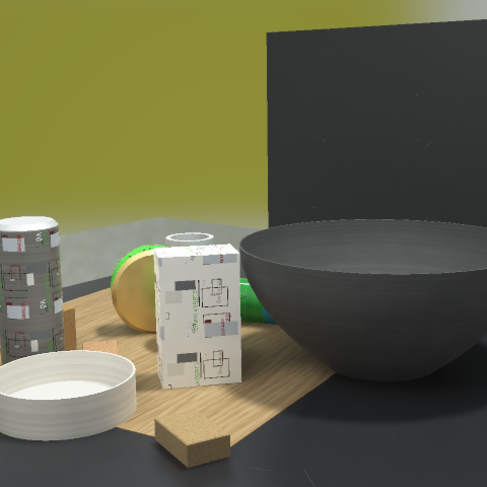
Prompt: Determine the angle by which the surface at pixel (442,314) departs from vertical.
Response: 25°.

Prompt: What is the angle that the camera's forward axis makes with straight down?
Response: 79°.

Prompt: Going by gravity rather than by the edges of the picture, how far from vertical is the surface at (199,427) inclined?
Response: 90°.

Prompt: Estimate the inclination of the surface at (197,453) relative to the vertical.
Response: 0°.

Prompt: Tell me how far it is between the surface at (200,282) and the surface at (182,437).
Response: 15.5 cm.

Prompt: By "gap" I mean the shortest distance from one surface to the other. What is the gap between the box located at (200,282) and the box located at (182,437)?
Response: 8.7 cm.

